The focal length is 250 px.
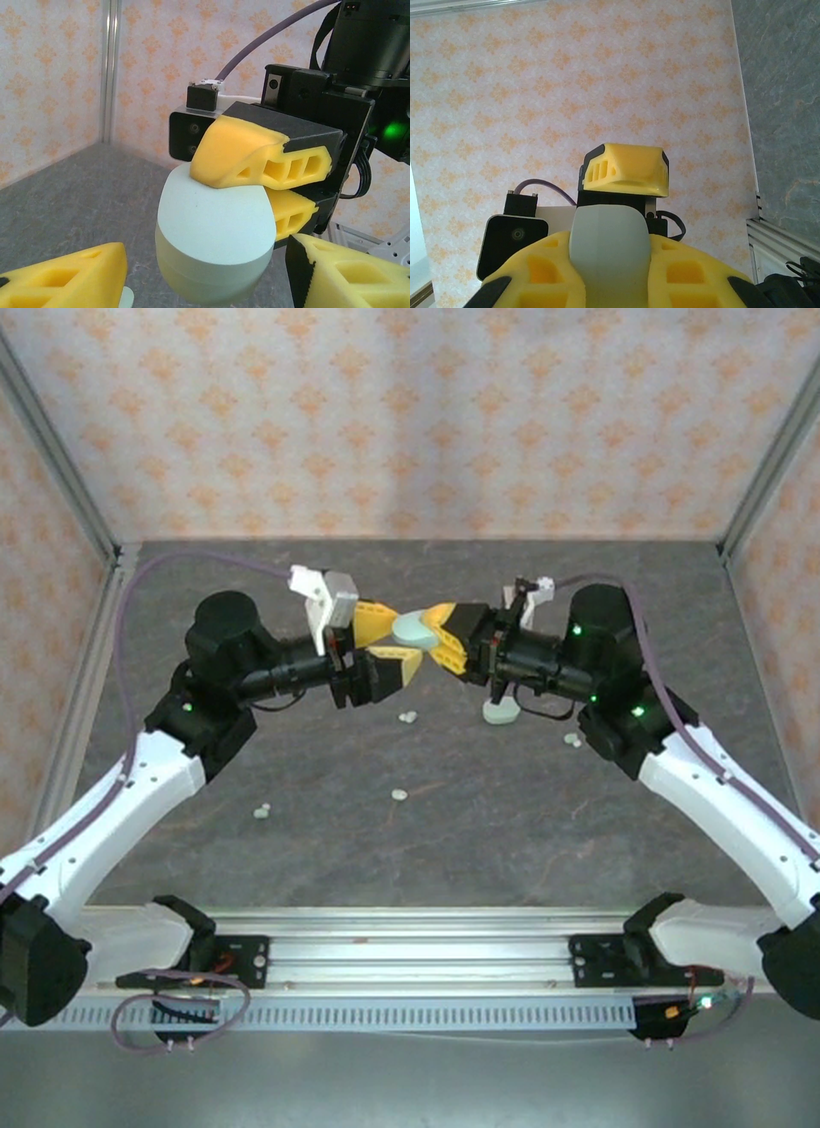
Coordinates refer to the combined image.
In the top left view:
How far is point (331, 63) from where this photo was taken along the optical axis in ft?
0.623

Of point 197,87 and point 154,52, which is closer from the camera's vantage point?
point 197,87

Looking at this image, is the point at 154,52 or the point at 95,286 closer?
the point at 95,286

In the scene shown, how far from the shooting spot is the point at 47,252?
46.3 centimetres

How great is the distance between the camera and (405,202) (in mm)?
660

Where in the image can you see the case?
[217, 237]

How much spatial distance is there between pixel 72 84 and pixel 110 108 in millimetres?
155

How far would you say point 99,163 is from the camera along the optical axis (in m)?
0.744

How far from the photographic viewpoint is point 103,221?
1.832 ft

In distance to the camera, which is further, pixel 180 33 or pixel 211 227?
pixel 180 33

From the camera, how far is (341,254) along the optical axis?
2.74 inches

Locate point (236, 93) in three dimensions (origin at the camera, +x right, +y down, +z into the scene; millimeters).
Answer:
(94, -171, 697)

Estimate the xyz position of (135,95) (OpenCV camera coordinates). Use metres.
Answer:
(-0.210, -0.187, 0.802)

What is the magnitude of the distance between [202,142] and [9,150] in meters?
0.650

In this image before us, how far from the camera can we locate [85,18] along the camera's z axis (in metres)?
0.652

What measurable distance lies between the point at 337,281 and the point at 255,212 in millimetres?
33

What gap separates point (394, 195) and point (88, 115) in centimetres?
90.9

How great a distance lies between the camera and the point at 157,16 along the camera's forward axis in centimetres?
68.6
